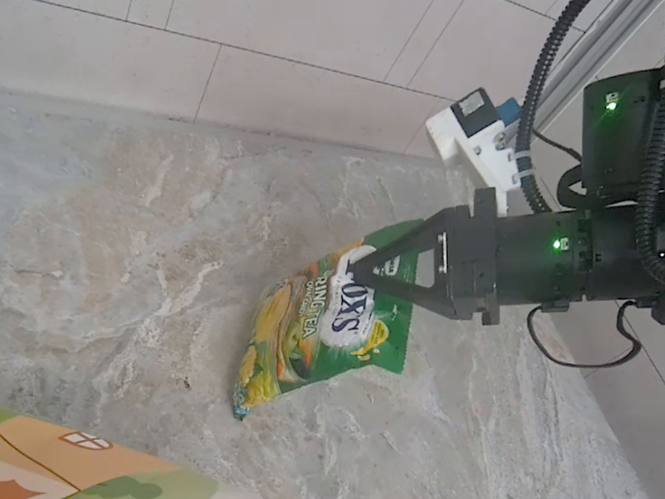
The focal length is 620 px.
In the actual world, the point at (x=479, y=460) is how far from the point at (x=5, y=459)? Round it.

Roughly 18in

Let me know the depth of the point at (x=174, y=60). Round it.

Roughly 25in

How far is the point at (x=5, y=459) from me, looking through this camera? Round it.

Roughly 9in

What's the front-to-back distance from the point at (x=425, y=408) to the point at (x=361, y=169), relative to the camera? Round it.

Roughly 8in

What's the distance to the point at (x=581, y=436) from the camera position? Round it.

Roughly 27in

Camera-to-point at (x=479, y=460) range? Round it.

Roughly 23in

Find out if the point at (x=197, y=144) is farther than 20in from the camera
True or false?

True

